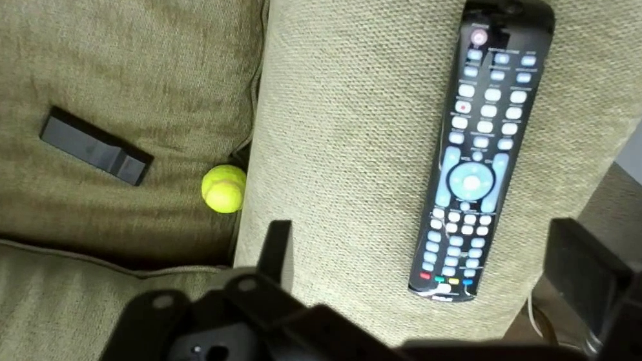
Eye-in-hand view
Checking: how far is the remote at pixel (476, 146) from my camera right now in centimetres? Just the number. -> 27.8
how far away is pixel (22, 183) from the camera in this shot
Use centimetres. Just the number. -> 63.6
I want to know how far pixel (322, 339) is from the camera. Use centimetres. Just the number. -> 8.8
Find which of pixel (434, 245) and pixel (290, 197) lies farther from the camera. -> pixel (290, 197)
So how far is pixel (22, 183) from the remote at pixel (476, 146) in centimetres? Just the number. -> 60.4
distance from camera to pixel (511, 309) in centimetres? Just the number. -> 41.0
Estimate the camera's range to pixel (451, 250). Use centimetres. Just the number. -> 31.5
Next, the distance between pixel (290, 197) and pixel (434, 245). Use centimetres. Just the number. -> 13.3
